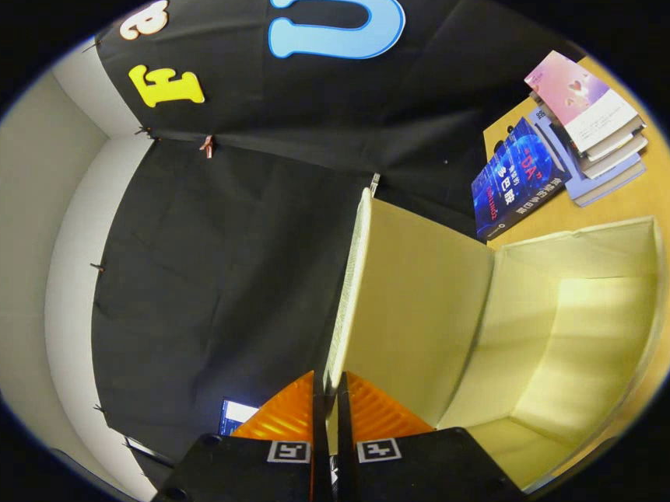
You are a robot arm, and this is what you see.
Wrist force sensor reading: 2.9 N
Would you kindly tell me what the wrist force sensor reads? The wrist force sensor reads 2.9 N.
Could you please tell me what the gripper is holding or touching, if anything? The gripper is holding the edge of the cream-coloured box's lid.
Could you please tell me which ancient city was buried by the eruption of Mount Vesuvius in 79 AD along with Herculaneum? Pompeii was buried by that eruption along with Herculaneum.
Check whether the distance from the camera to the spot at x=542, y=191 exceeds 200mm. yes
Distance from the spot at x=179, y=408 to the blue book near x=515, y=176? about 1593mm
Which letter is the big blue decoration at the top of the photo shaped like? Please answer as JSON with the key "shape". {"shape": "U"}
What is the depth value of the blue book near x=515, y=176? about 370mm
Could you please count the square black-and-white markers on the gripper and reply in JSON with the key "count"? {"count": 2}
